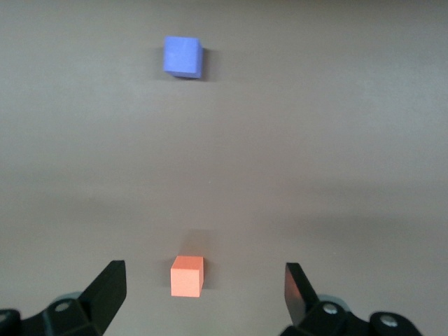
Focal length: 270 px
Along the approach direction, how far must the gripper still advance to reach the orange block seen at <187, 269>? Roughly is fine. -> 0.38 m
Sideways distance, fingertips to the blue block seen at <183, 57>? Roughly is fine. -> 0.06 m to the left
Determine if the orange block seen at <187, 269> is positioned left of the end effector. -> yep
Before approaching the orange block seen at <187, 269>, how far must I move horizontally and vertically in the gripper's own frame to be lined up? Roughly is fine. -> 0.07 m to the left; 0.19 m down
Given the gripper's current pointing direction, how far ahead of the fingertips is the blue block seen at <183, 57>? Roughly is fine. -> 0.34 m
